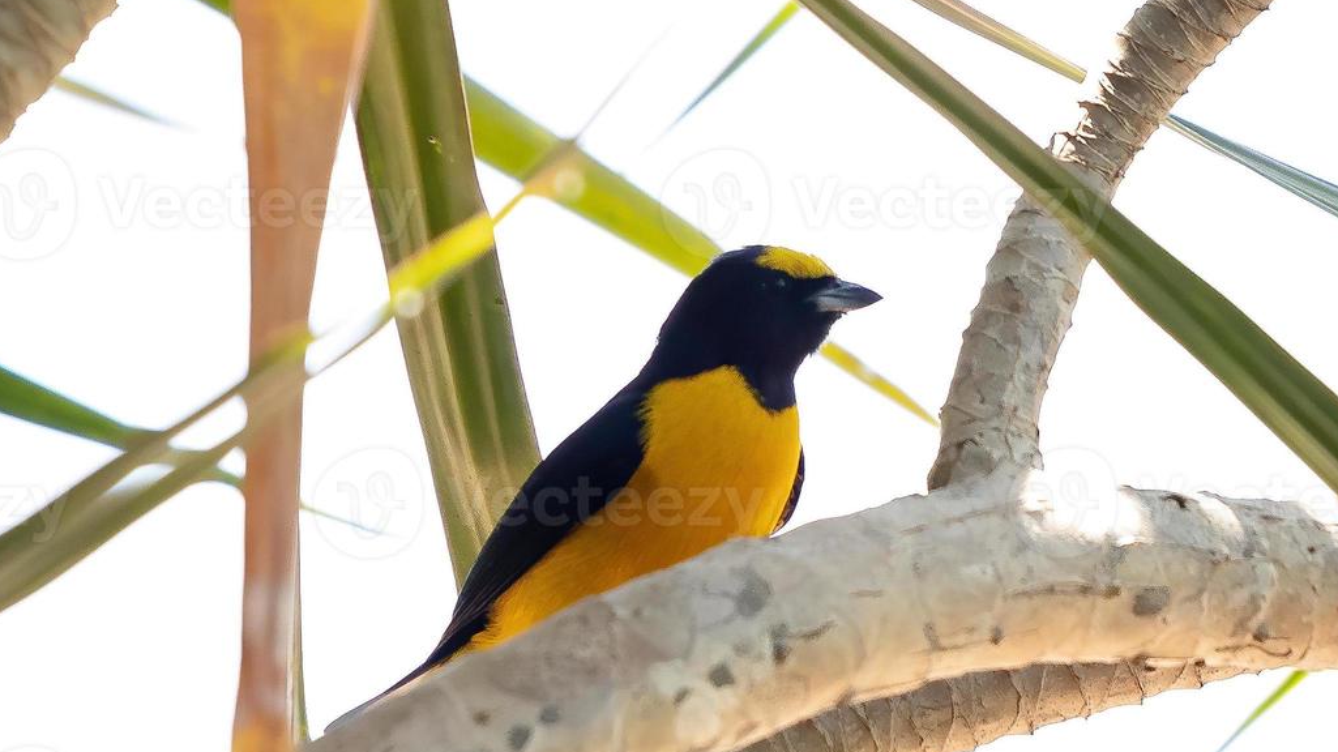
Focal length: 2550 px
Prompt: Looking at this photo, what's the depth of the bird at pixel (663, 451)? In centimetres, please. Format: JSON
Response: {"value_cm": 37.4}

